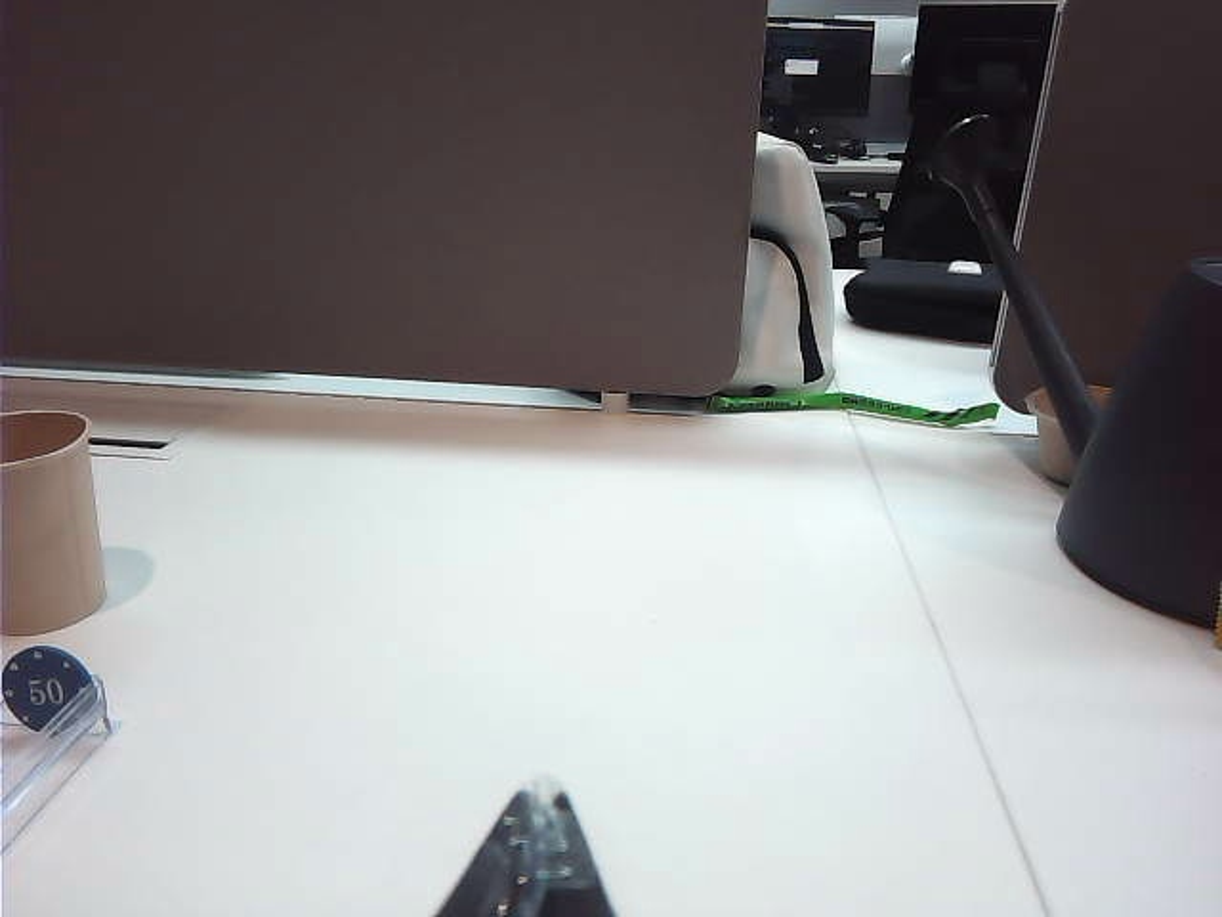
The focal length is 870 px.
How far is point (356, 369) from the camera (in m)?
0.747
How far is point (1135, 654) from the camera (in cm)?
43.2
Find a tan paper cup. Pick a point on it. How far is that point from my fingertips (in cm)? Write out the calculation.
Where the fingertips would meet: pixel (540, 794), depth: about 9.6 cm
Tan paper cup: pixel (52, 583), depth: about 41.9 cm
Forward = object depth - fingertip depth = 41.9 - 9.6 = 32.3 cm
Right of the fingertips: about -26.5 cm
Down from the fingertips: about 2.4 cm
Distance = sqrt(forward^2 + right^2 + down^2) = sqrt(32.3^2 + (-26.5)^2 + 2.4^2) = 41.8 cm
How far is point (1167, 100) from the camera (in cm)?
60.2
